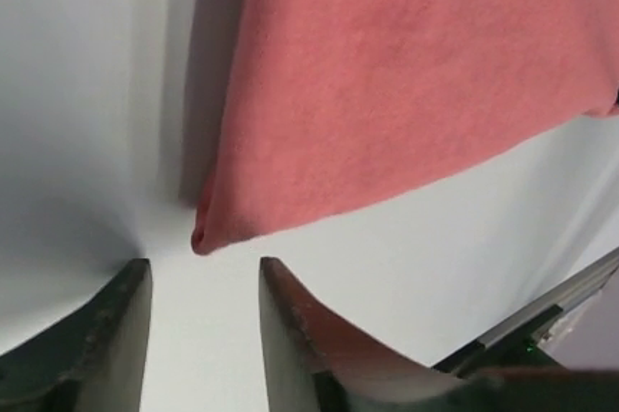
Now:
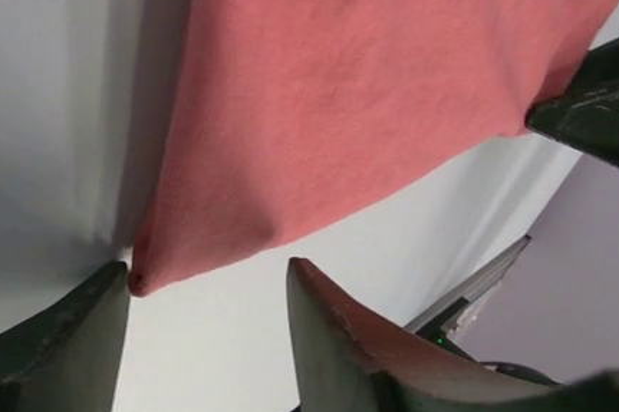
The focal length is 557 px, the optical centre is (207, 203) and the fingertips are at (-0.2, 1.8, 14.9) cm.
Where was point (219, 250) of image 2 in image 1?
[281, 210]
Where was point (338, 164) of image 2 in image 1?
[407, 126]
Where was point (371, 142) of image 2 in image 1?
[443, 105]
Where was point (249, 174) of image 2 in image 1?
[311, 129]
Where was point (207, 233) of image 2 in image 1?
[269, 191]
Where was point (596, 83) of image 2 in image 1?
out of view
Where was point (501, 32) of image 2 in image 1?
out of view
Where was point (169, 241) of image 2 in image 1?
[231, 194]
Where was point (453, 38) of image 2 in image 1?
out of view
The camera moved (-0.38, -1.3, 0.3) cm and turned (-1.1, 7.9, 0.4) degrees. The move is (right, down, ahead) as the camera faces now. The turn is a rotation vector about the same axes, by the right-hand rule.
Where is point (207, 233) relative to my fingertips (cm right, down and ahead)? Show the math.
Match in image 1: (269, 191)
Lens distortion: small
Without the rotation = (269, 191) rotated by (1.1, -7.9, -0.4) degrees = (192, 180)
Parallax in y = 180 - 233 = -53 px
Pixels from centre = 180 - 203 = -23 px
Depth = (focal length * move down - pixels from centre * move ahead) / parallax = (557 * (-1.3) - (-23) * 0.3) / (-53) = (-724.1 - (-6.9)) / (-53) = -717.2 / (-53) = 13.5 cm
Right of the camera = (x - centre x) * depth / focal length = (207 - 207) * 13.5 / 557 = 0.0 cm
Down from the camera = (y - centre y) * depth / focal length = (233 - 203) * 13.5 / 557 = 0.7 cm
From the fingertips = (right, down, depth) - fingertips = (0.0, 0.7, 13.5) - (-0.2, 1.8, 14.9) = (0.2, -1.1, -1.4) cm
If I closed now, would that point be between the fingertips? maybe
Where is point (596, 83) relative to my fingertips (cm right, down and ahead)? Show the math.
Match in image 1: out of view, so can't triangulate
Depth ~ 27.2 cm
Right of the camera ~ 19.4 cm
Down from the camera ~ -5.9 cm
From the fingertips = (right, down, depth) - fingertips = (19.4, -5.9, 27.2) - (-0.2, 1.8, 14.9) = (19.6, -7.7, 12.3) cm
If I closed now, would that point be between the fingertips? no
